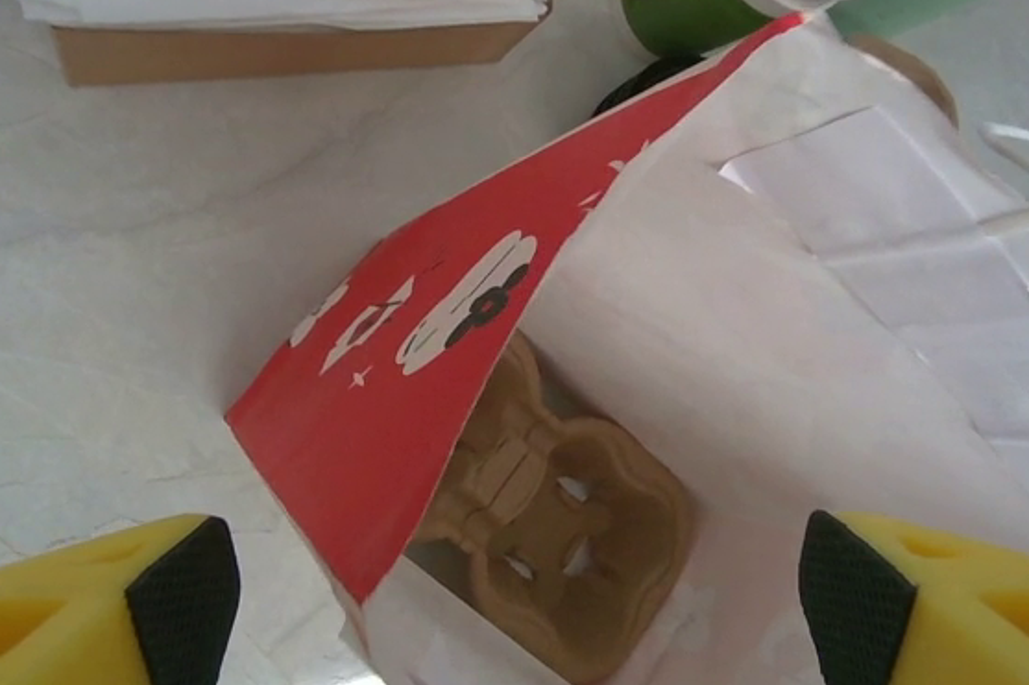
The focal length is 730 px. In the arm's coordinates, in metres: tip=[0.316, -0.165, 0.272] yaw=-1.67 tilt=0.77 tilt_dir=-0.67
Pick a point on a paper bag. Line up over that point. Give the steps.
Paper bag: pixel (771, 303)
Where the gripper would land: (246, 449)
Offset right in the image ≈ 0.115 m
Offset up in the image ≈ 0.047 m
Image right, in the arm's axes = (cos(yaw), sin(yaw)) = (cos(-1.67), sin(-1.67)) = (-0.099, -0.995)
Image up, in the arm's axes = (-sin(yaw), cos(yaw)) = (0.995, -0.099)
Move = offset right × image right + offset up × image up = 0.115 × (-0.099, -0.995) + 0.047 × (0.995, -0.099) = (0.035, -0.119) m
Target = tip + move = (0.316, -0.165) + (0.035, -0.119) = (0.351, -0.284) m
Distance to move = √(0.035² + (-0.119)²) = 0.124 m
Lined up before moving (within 0.02 m)? 0.124 ≥ 0.02, so no
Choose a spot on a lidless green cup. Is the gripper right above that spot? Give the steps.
Lidless green cup: pixel (680, 6)
Where the gripper would land: (246, 449)
Offset right in the image ≈ 0.193 m
Offset up in the image ≈ 0.222 m
Image right, in the arm's axes = (cos(yaw), sin(yaw)) = (cos(-1.67), sin(-1.67)) = (-0.099, -0.995)
Image up, in the arm's axes = (-sin(yaw), cos(yaw)) = (0.995, -0.099)
Move = offset right × image right + offset up × image up = 0.193 × (-0.099, -0.995) + 0.222 × (0.995, -0.099) = (0.202, -0.214) m
Target = tip + move = (0.316, -0.165) + (0.202, -0.214) = (0.518, -0.379) m
Distance to move = √(0.202² + (-0.214)²) = 0.294 m
Lined up (within 0.02 m)? 0.294 ≥ 0.02, so no
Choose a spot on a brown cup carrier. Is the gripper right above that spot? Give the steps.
Brown cup carrier: pixel (569, 523)
Where the gripper would land: (246, 449)
Offset right in the image ≈ 0.159 m
Offset up in the image ≈ -0.041 m
Image right, in the arm's axes = (cos(yaw), sin(yaw)) = (cos(-1.67), sin(-1.67)) = (-0.099, -0.995)
Image up, in the arm's axes = (-sin(yaw), cos(yaw)) = (0.995, -0.099)
Move = offset right × image right + offset up × image up = 0.159 × (-0.099, -0.995) + (-0.041) × (0.995, -0.099) = (-0.057, -0.154) m
Target = tip + move = (0.316, -0.165) + (-0.057, -0.154) = (0.259, -0.319) m
Distance to move = √((-0.057)² + (-0.154)²) = 0.164 m
Lined up (within 0.02 m)? 0.164 ≥ 0.02, so no
